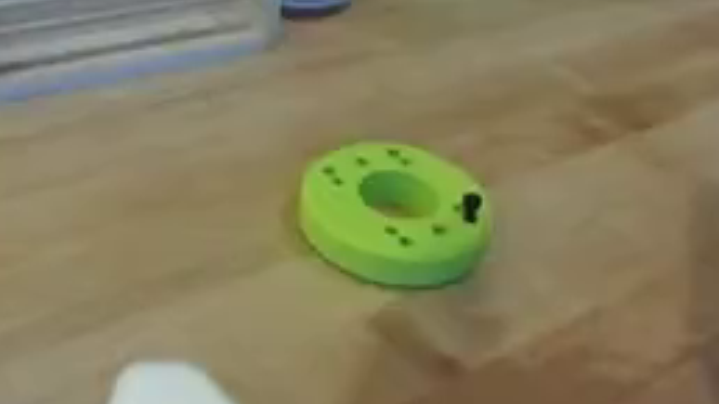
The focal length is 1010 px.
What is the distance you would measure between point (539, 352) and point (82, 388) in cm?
18.3

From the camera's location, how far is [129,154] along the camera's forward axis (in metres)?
0.487

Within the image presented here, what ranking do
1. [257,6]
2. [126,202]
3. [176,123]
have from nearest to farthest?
[126,202] → [176,123] → [257,6]

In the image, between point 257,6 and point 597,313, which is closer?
point 597,313

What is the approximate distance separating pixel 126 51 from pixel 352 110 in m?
0.124

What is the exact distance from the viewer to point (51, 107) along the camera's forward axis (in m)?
0.508

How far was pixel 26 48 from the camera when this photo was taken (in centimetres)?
51.4

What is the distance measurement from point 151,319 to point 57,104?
163mm

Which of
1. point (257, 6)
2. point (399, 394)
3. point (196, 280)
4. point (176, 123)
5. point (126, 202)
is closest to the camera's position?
point (399, 394)

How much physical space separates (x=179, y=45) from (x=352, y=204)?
169 mm

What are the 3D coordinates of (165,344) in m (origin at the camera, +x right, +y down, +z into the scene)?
(-0.074, 0.055, 0.389)

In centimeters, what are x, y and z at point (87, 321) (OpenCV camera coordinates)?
(-10.5, 4.6, 39.2)

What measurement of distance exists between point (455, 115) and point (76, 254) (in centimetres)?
23.6

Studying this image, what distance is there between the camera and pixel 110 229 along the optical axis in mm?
439

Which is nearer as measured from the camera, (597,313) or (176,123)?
(597,313)

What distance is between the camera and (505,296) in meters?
0.445

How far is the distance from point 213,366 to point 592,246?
7.92 inches

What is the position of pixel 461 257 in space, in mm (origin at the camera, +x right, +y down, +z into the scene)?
(45, 24, 441)

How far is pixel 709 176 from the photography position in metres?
0.560

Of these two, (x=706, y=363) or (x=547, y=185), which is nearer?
(x=706, y=363)

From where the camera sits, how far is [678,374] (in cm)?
42.1

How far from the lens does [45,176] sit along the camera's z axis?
0.463m

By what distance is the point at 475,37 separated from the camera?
2.141 feet
